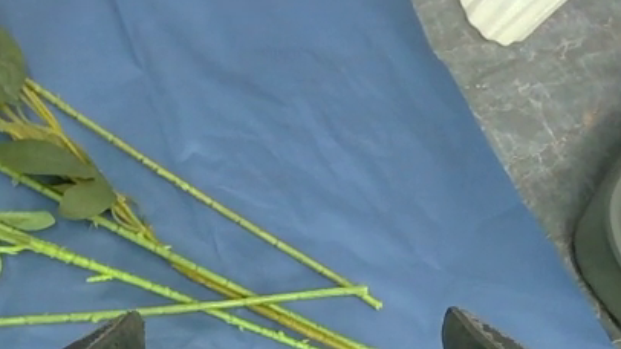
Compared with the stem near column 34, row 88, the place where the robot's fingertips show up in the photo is lower.
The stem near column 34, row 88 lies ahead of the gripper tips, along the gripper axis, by 24.1 cm.
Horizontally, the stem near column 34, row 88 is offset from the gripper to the left.
